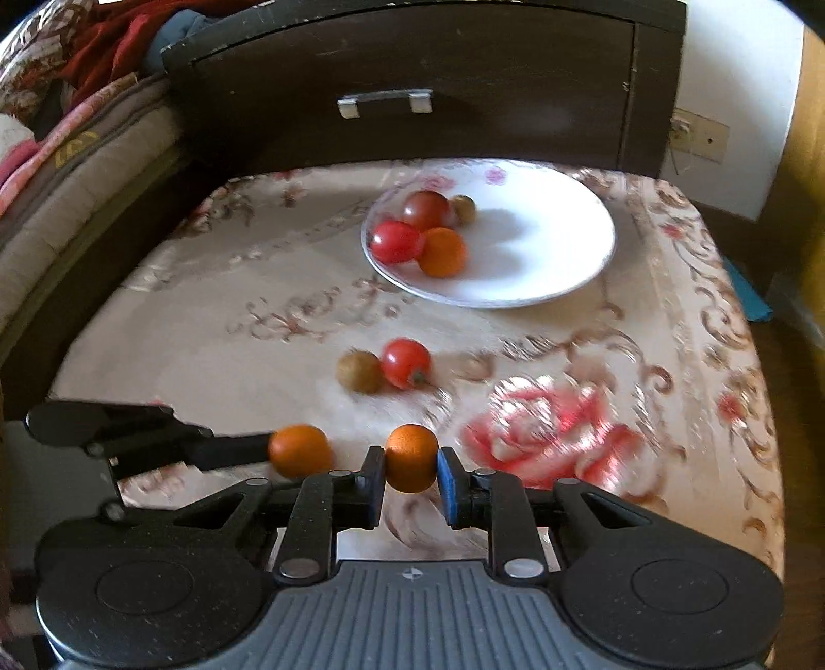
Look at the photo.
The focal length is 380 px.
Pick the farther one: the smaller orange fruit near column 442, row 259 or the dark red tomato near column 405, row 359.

It's the smaller orange fruit.

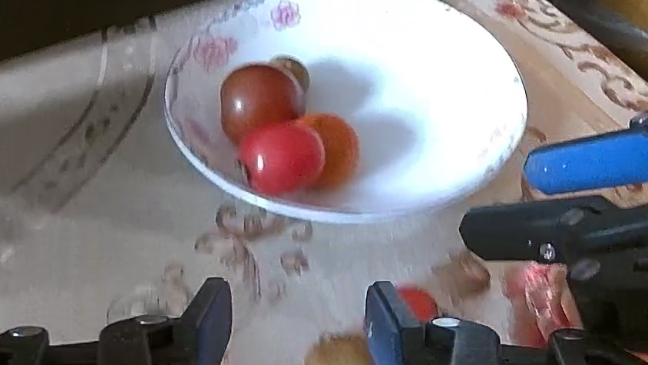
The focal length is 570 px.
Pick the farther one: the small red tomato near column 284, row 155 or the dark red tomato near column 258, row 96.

It's the dark red tomato.

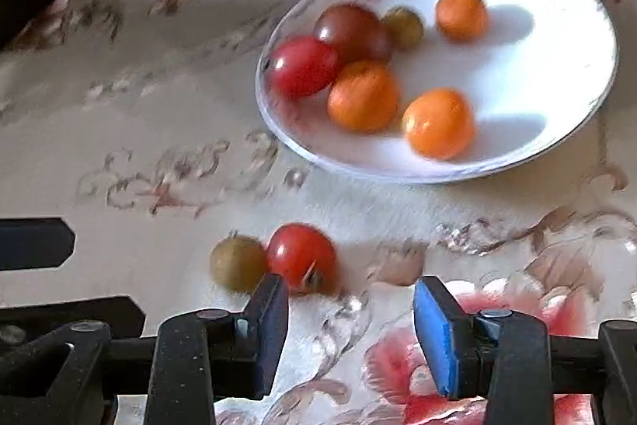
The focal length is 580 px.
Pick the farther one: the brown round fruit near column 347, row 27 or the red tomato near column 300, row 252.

It's the brown round fruit.

